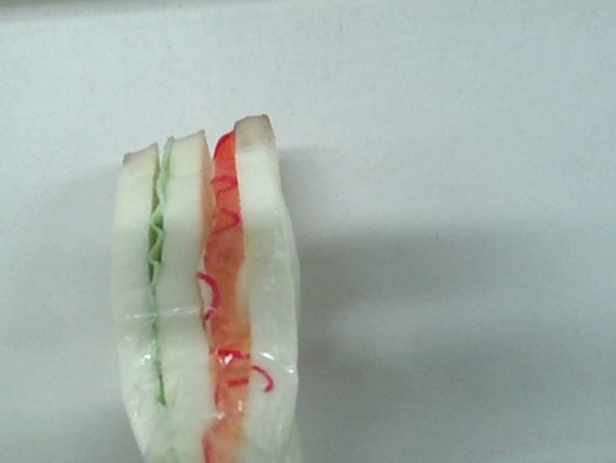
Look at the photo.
Which has the lower depth value, the tray at pixel x=509, y=144 or the sandwich at pixel x=206, y=360? -> the sandwich
What's the distance to the spot at pixel x=422, y=301 from the camera position? -> 24.5 cm
The spot at pixel x=269, y=400 vs the spot at pixel x=609, y=72, which is nearer the lens? -> the spot at pixel x=269, y=400
Between the spot at pixel x=55, y=419 and the spot at pixel x=237, y=148, which is further from where the shot was taken? -> the spot at pixel x=55, y=419
How far from the spot at pixel x=55, y=419 is the tray at pixel x=509, y=144? -> 22.5 cm
Report the depth value at the spot at pixel x=254, y=432. -> 11.6 cm
What's the depth of the spot at pixel x=26, y=68 in this frame? -> 20.9 cm
What's the length of the vector from the spot at pixel x=254, y=432 to the sandwich at pixel x=206, y=360? -> 1.9 cm
